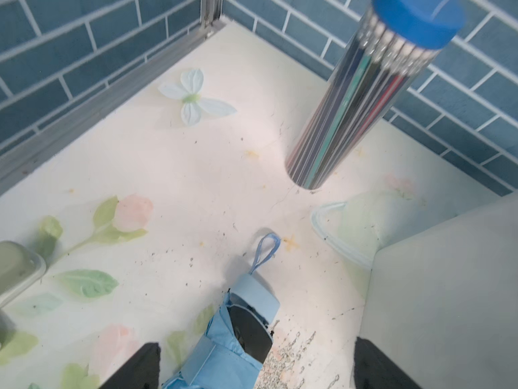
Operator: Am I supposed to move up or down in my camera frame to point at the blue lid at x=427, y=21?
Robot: Up.
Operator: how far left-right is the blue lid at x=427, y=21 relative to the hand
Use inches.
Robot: Right: 5 inches.
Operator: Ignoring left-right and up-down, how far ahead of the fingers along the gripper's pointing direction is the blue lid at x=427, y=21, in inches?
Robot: 5 inches.
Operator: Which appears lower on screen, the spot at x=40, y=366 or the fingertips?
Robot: The spot at x=40, y=366.
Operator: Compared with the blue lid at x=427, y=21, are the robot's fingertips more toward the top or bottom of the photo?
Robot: Bottom.
